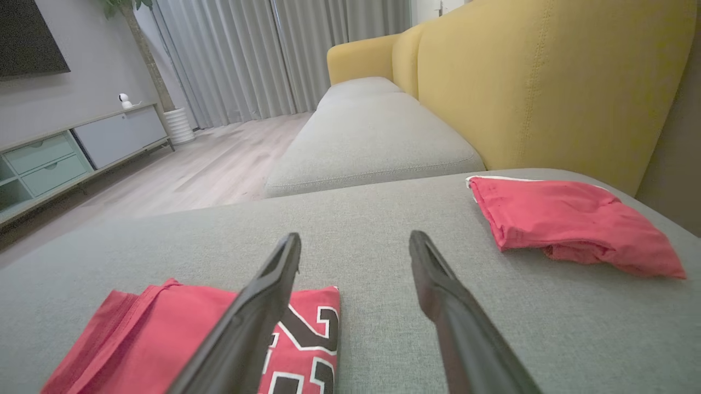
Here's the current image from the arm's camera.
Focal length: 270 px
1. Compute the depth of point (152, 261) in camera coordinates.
About 35.7 cm.
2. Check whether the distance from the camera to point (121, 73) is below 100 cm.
Nope
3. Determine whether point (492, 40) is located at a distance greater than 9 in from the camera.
Yep
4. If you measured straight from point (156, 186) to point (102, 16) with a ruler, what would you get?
Roughly 207.2 cm.
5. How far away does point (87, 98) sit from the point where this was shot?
Looks like 223.8 cm.
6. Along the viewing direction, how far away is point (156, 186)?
I'd say 191.3 cm.
